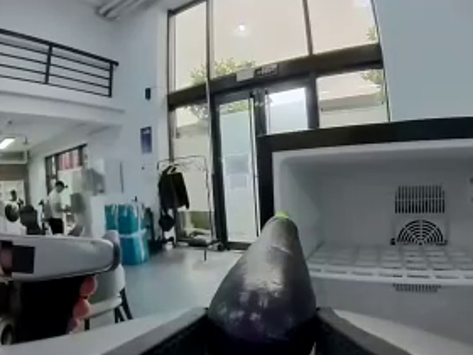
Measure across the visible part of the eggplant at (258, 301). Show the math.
Physical span ≈ 4.0 cm
Endpoints: (210, 306), (315, 296)
Span in the image = √((315 - 210)² + (306 - 296)²) = 105 px
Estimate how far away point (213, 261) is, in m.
3.49
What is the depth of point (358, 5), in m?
2.88
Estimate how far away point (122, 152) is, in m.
4.30
